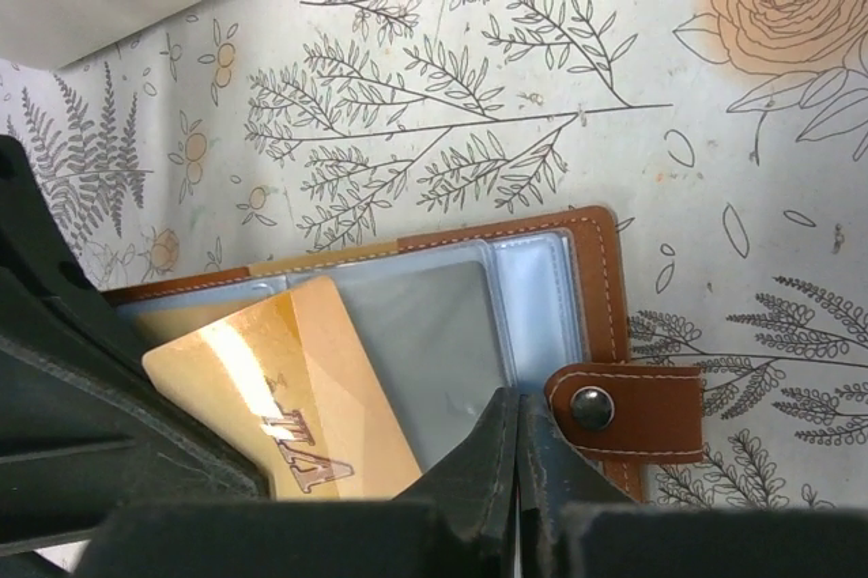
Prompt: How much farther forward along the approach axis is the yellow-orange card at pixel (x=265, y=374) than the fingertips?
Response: Approx. 6 mm.

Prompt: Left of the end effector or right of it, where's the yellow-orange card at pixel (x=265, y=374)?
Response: Left.

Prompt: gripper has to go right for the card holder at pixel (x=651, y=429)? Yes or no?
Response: Yes.

